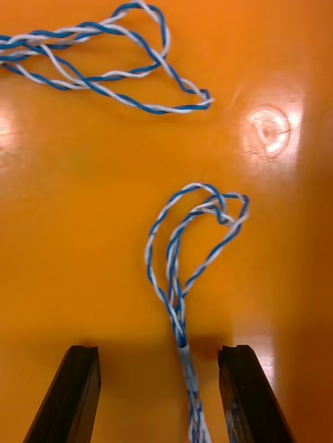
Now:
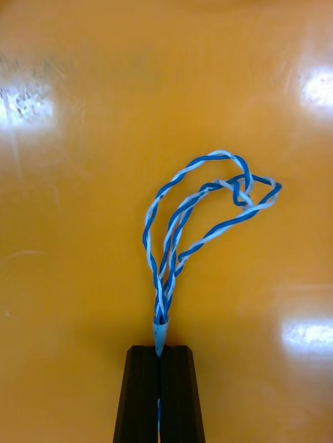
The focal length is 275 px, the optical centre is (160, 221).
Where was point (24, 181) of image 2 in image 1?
out of view
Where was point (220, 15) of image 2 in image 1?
[144, 129]
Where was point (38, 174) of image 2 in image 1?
out of view
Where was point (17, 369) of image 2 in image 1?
out of view
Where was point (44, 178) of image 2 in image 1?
out of view
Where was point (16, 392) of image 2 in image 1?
out of view
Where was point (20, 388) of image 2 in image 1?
out of view
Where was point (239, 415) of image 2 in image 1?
out of view
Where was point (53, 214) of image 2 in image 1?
out of view
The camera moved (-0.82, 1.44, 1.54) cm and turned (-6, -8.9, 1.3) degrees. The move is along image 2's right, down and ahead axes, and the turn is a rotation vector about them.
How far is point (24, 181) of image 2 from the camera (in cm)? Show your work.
In image 1: out of view, so can't triangulate
Depth by eye ≈ 8.6 cm
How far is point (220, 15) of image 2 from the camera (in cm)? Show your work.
In image 1: (144, 129)
Lens distortion: too large to triangulate
Depth by eye ≈ 7.1 cm
